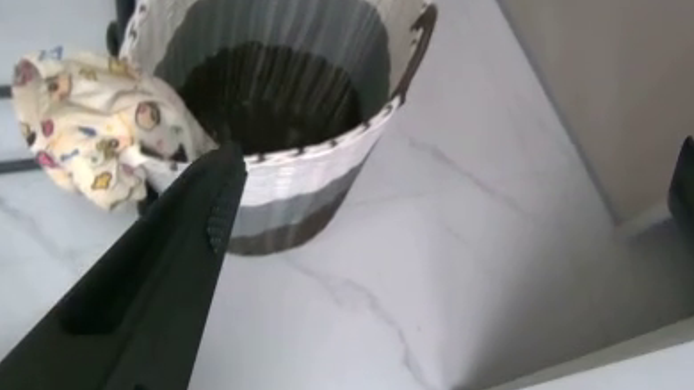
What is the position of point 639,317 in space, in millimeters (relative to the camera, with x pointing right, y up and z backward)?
(636, -269, -1188)

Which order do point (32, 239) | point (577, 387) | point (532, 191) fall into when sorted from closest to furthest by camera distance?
point (577, 387)
point (32, 239)
point (532, 191)

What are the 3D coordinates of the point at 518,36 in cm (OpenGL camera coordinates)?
(44.5, 41.0, -143.0)

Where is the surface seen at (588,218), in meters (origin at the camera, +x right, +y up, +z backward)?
(0.553, -0.054, -1.262)

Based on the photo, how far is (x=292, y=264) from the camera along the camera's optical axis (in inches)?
40.65

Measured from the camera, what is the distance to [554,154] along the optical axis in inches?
51.48

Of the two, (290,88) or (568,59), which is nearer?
(290,88)

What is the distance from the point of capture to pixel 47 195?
0.974 meters

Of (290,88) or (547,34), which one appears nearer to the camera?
(290,88)

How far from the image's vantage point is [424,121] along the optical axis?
1235mm

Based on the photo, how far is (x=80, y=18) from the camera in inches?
43.64

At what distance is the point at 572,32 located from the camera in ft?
4.236

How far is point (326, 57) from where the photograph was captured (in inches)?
41.01

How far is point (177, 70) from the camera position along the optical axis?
863 mm

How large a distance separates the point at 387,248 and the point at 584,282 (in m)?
0.450

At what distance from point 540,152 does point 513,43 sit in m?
0.315

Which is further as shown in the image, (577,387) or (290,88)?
(290,88)

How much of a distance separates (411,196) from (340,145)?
21.55 inches

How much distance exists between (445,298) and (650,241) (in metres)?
0.575

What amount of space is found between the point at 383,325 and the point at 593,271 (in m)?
0.505

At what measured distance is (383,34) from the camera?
0.911m

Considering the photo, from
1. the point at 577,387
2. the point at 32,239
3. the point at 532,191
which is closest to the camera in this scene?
the point at 577,387

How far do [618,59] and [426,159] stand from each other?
48.8cm
